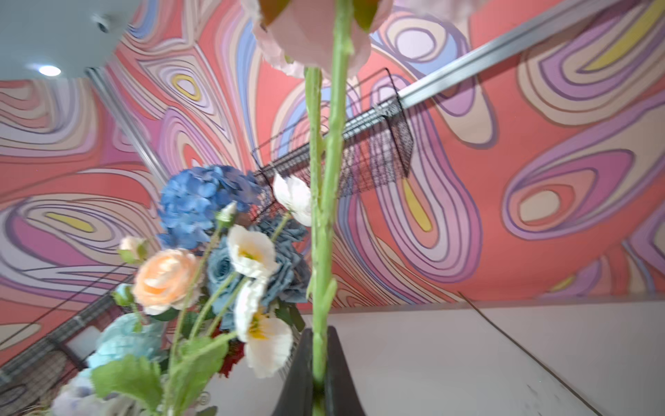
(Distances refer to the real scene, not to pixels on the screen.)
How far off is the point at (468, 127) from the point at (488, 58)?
10.4 centimetres
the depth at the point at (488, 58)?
35.6 centimetres
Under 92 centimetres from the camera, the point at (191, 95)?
yes
